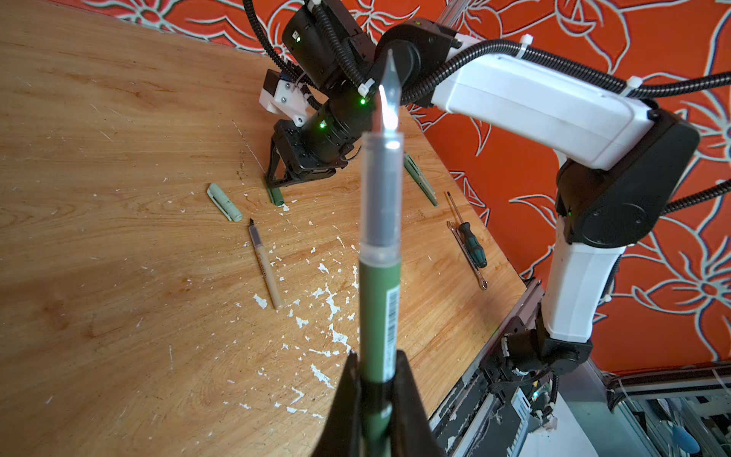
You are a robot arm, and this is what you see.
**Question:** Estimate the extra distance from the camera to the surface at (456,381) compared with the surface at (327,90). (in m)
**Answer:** by 0.123 m

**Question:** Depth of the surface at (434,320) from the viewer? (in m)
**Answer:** Maybe 0.452 m.

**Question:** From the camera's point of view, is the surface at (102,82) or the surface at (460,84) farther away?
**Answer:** The surface at (102,82), it's more distant.

